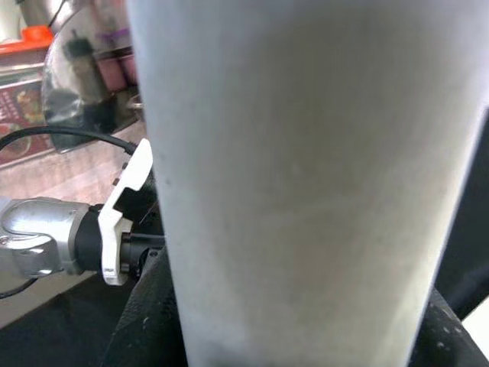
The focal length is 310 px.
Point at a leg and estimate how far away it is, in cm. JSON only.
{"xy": [306, 167], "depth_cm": 4.9}
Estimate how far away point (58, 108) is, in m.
0.794
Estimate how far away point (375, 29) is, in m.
0.042
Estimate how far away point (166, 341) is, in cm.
6.6
